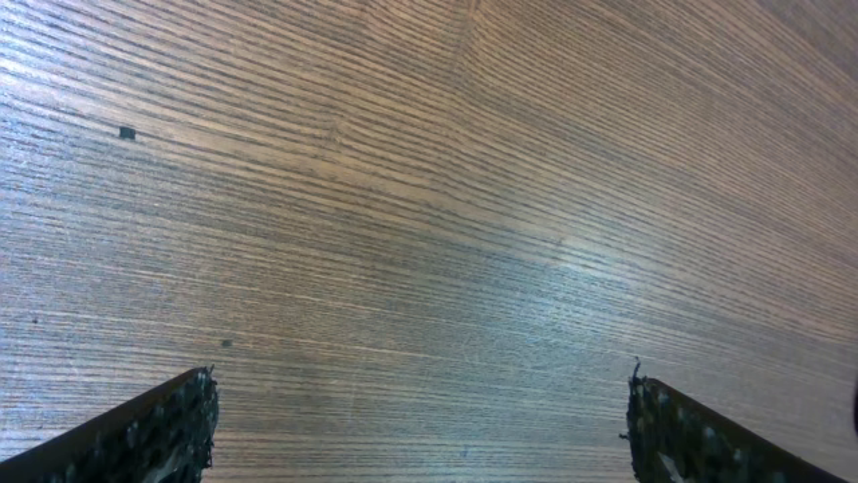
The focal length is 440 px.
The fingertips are 7 centimeters off the tabletop.
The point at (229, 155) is 0 centimeters above the tabletop.
